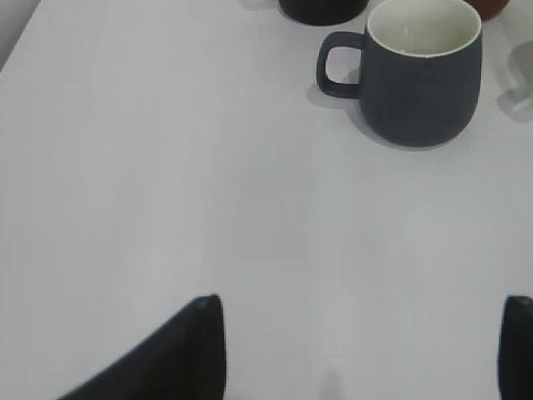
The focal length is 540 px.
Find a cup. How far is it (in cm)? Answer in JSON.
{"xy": [416, 92], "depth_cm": 35.7}
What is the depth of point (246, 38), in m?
0.504
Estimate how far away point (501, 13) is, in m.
0.520
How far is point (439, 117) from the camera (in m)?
0.373
